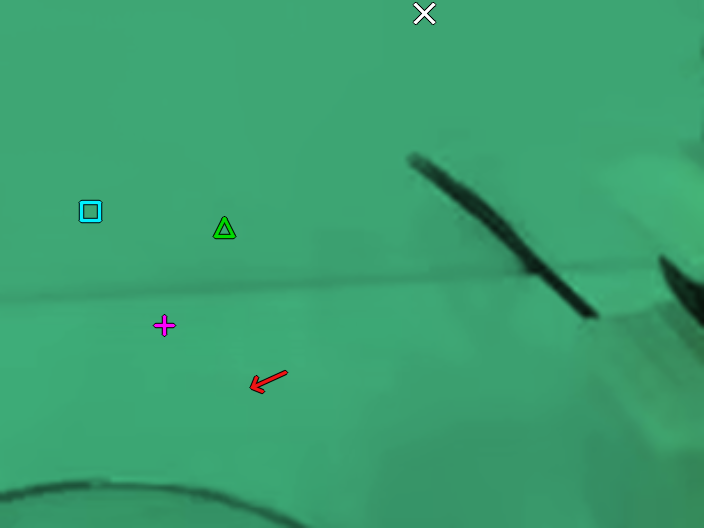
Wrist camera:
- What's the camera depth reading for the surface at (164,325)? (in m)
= 0.637
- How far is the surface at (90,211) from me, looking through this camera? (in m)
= 0.650
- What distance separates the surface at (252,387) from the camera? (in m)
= 0.576
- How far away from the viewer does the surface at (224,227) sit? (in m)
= 0.670
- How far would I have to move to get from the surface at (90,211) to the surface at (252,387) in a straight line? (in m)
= 0.170
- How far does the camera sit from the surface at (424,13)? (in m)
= 0.637
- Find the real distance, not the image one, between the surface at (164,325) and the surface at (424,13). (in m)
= 0.245
